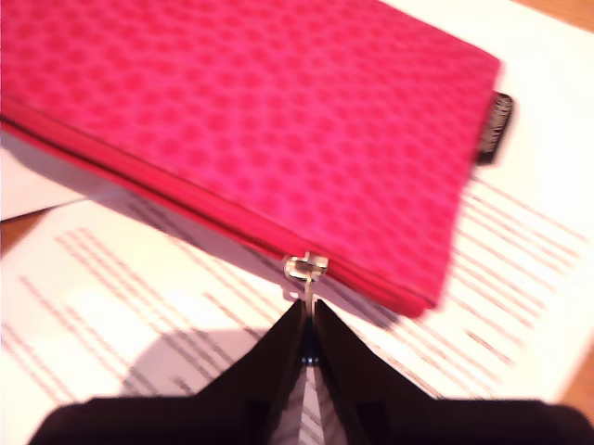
Operator: how far apart pixel (331, 70) and the zipper near (305, 269)
(Unit: centimetres)
Robot: 8.2cm
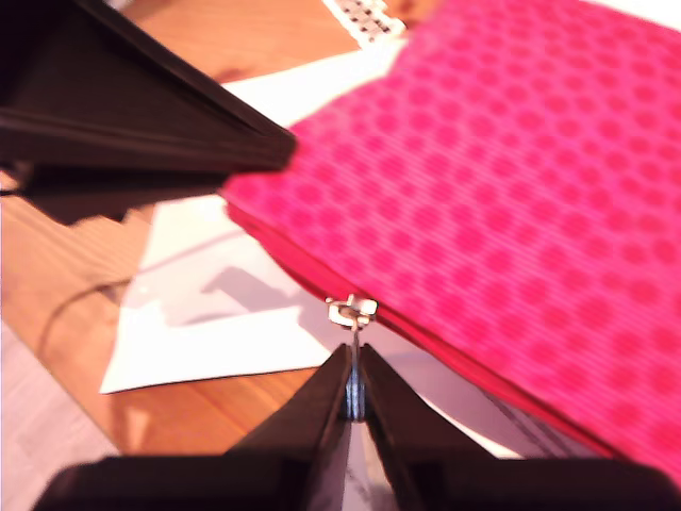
Operator: how far apart pixel (454, 120) and the zip bag near (532, 181)
(Unit: centimetres)
Robot: 2.3cm
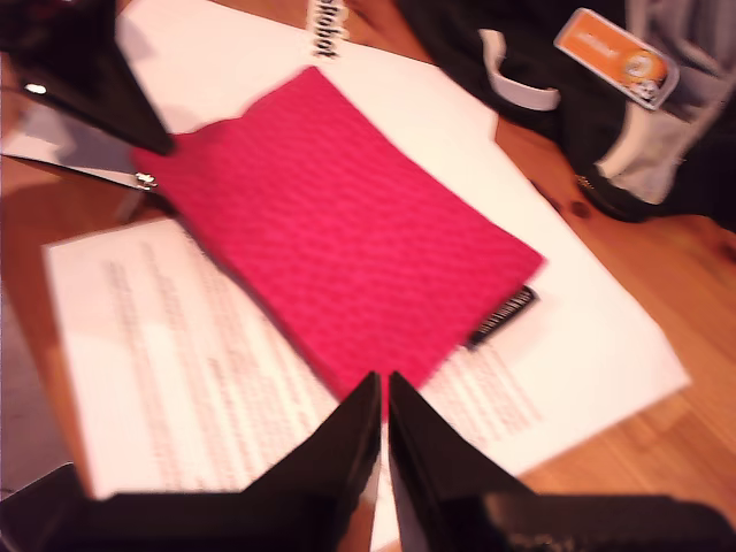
Operator: how far apart pixel (541, 209) and the silver slider near (145, 177)
(Unit: centimetres)
Robot: 25.2cm
